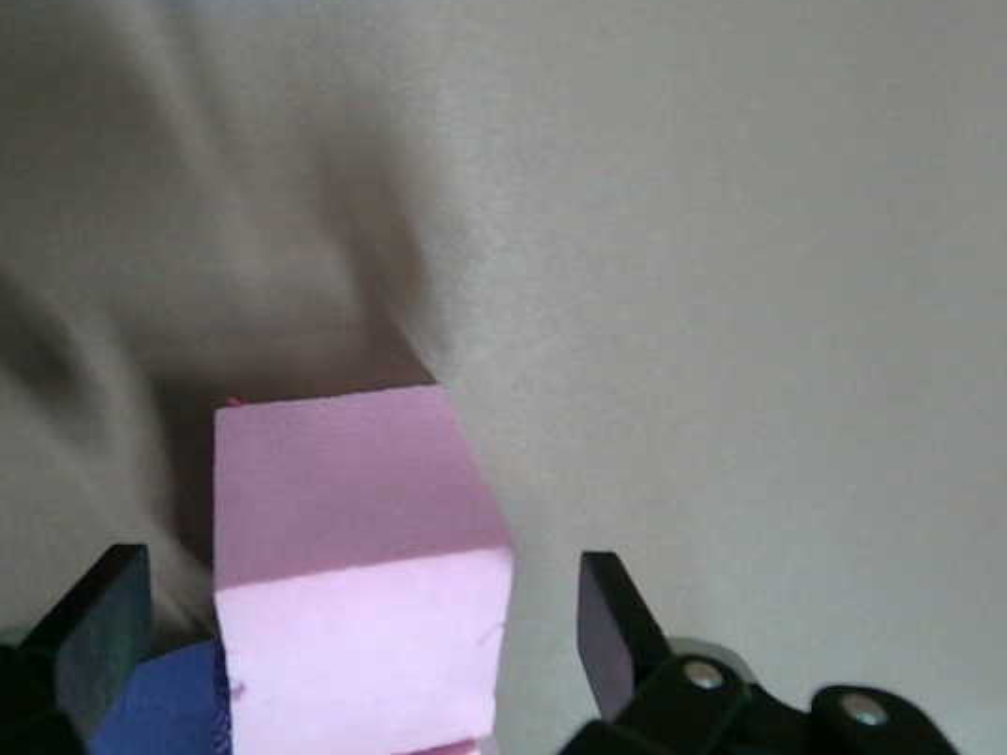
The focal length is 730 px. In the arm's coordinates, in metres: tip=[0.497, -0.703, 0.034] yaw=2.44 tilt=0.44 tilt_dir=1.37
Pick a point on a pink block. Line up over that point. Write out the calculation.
Pink block: pixel (361, 539)
Spot straight below the gripper: (365, 587)
Gap right in the image ≈ -0.002 m
Gap up in the image ≈ 0.029 m
Image right, in the arm's axes = (cos(yaw), sin(yaw)) = (cos(2.44), sin(2.44)) = (-0.764, 0.645)
Image up, in the arm's axes = (-sin(yaw), cos(yaw)) = (-0.645, -0.764)
Move = gap right * image right + gap up * image up = -0.002 * (-0.764, 0.645) + 0.029 * (-0.645, -0.764) = (-0.017, -0.023) m
Goal = tip + move = (0.497, -0.703) + (-0.017, -0.023) = (0.480, -0.726) m
Distance to move = sqrt((-0.017)^2 + (-0.023)^2) = 0.029 m
Lined up already (within 0.02 m)? 0.029 >= 0.02, so no
